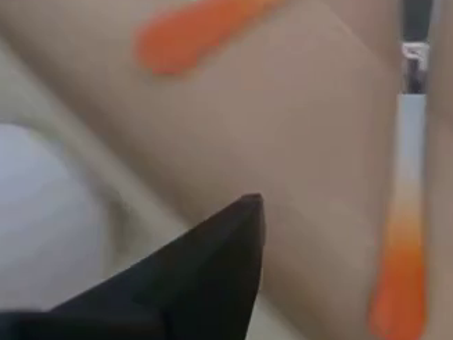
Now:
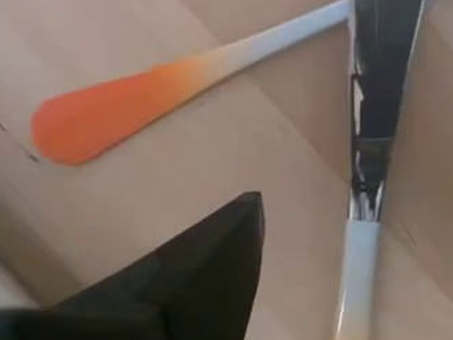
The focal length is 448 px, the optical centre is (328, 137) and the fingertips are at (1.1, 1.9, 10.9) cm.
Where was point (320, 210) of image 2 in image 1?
[376, 96]
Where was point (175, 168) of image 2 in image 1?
[253, 74]
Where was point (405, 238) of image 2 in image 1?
[448, 118]
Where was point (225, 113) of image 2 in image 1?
[292, 24]
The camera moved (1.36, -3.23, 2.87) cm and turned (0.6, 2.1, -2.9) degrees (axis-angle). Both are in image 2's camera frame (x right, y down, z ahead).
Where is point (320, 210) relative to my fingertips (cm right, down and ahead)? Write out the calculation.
Same point in image 1: (376, 96)
Lens distortion: small
Corrected for the turn = (376, 96) rotated by (-0.6, -2.1, 2.9) degrees = (361, 103)
Disparity in y = 103 − 210 = -107 px
Pixels from centre = 103 − 137 = -34 px
Depth = (focal length × move down − pixels from centre × move ahead) / disparity = (448 × (-3.23) − (-34) × 2.87) / (-107) = (-1447.04 − (-97.58)) / (-107) = -1349.46 / (-107) = 12.6 cm
Right of the camera = (x − centre x) × depth / focal length = (320 − 328) × 12.6 / 448 = -0.2 cm
Down from the camera = (y − centre y) × depth / focal length = (210 − 137) × 12.6 / 448 = 2.1 cm
From the fingertips = (right, down, depth) − fingertips = (-0.2, 2.1, 12.6) − (1.1, 1.9, 10.9) = (-1.3, 0.2, 1.7) cm
If I closed now, would that point be between the fingertips? no
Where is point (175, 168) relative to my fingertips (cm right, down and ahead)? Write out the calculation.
Same point in image 1: (253, 74)
Lens distortion: small
Corrected for the turn = (253, 74) rotated by (-0.6, -2.1, 2.9) degrees = (239, 74)
Disparity in y = 74 − 168 = -94 px
Pixels from centre = 74 − 137 = -63 px
Depth = (focal length × move down − pixels from centre × move ahead) / disparity = (448 × (-3.23) − (-63) × 2.87) / (-94) = (-1447.04 − (-180.81)) / (-94) = -1266.23 / (-94) = 13.5 cm
Right of the camera = (x − centre x) × depth / focal length = (175 − 328) × 13.5 / 448 = -4.6 cm
Down from the camera = (y − centre y) × depth / focal length = (168 − 137) × 13.5 / 448 = 0.9 cm
From the fingertips = (right, down, depth) − fingertips = (-4.6, 0.9, 13.5) − (1.1, 1.9, 10.9) = (-5.7, -1.0, 2.6) cm
If I closed now, would that point be between the fingertips? no
